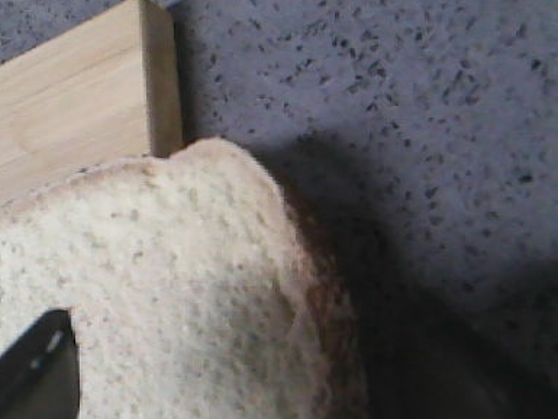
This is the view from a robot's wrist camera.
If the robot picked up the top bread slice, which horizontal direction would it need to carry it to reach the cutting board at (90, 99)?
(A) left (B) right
(A)
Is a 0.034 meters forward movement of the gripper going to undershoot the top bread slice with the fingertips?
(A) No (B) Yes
(A)
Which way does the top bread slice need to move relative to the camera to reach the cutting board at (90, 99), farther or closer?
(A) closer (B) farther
(B)
